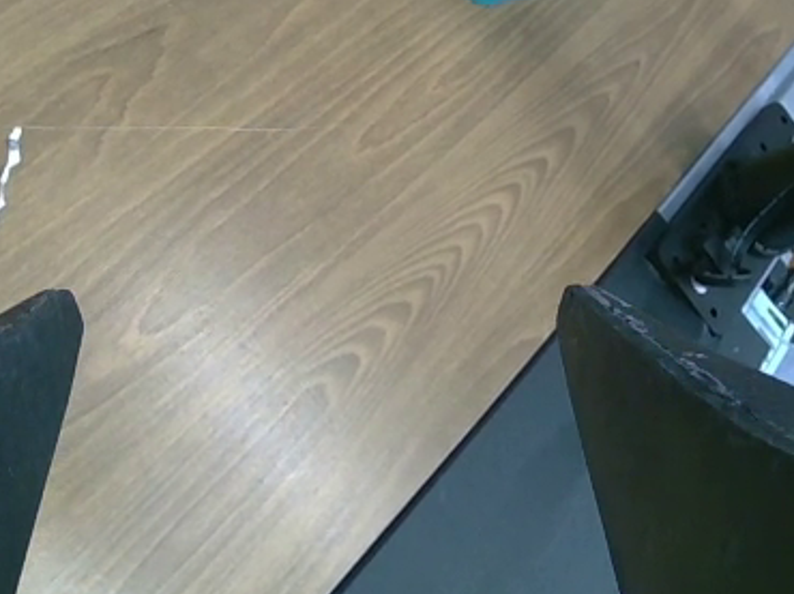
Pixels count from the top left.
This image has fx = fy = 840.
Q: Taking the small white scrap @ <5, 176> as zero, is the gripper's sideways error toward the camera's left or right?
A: Right
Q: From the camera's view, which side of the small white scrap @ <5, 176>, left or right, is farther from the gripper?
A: Left
